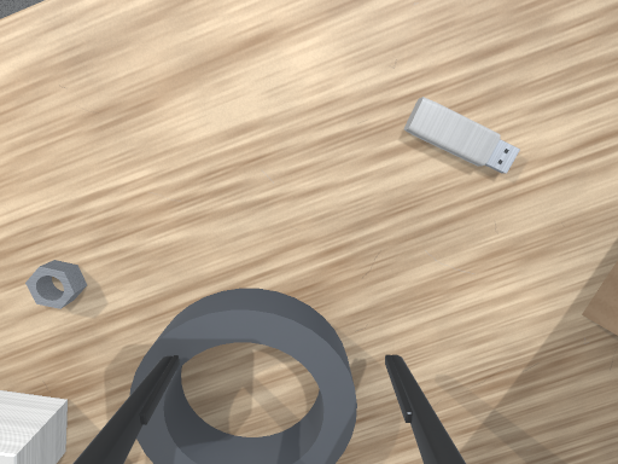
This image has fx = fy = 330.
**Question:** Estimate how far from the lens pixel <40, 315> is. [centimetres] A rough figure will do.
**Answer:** 17 cm

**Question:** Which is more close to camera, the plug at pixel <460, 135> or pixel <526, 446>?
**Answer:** the plug at pixel <460, 135>

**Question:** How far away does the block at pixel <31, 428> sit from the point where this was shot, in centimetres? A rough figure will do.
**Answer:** 16 cm

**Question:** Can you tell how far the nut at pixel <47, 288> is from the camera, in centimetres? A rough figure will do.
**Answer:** 16 cm

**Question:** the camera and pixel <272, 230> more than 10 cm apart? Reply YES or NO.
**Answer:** YES

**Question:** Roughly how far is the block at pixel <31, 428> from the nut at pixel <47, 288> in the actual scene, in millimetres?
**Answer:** 68 mm

